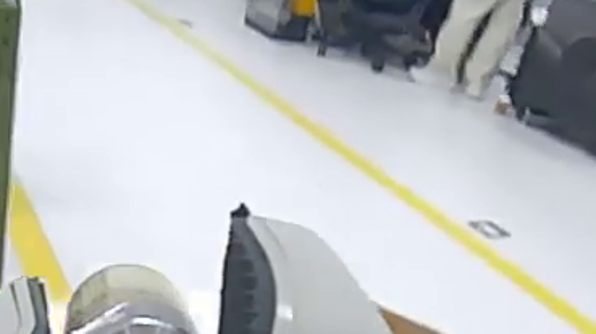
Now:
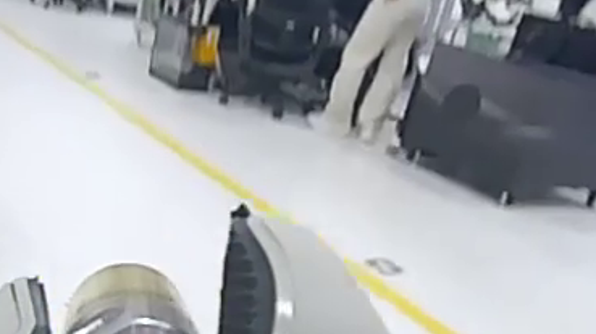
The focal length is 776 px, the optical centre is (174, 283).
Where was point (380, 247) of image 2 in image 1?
[485, 209]
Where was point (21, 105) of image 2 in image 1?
[113, 54]
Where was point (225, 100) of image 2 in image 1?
[323, 52]
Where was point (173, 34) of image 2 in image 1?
out of view
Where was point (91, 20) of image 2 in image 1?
out of view
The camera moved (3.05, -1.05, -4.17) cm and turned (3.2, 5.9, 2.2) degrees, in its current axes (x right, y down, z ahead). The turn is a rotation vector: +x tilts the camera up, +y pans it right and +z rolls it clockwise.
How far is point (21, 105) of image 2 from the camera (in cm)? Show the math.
Same point in image 1: (113, 54)
Lens distortion: small
Without the rotation = (113, 54) rotated by (-3.2, -5.9, -2.2) degrees = (25, 102)
Disparity in x = 25 − 21 = 4 px, too small to triangulate
Depth by eye ≈ 348.9 cm
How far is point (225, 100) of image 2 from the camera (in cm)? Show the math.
Same point in image 1: (323, 52)
Lens distortion: small
Without the rotation = (323, 52) rotated by (-3.2, -5.9, -2.2) degrees = (232, 97)
Disparity in x = 232 − 225 = 7 px, too small to triangulate
Depth by eye ≈ 421.6 cm
